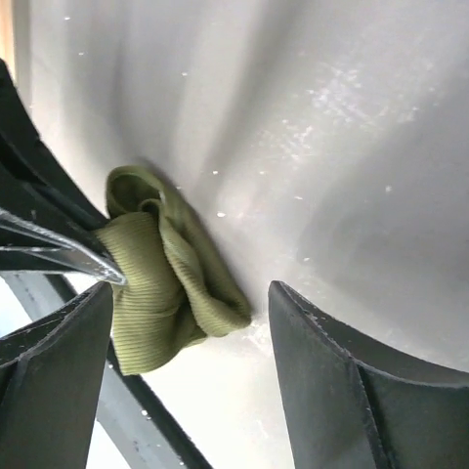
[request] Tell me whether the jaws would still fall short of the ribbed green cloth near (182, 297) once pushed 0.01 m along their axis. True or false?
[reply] true
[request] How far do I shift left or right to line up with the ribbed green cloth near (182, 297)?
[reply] 0.006 m left
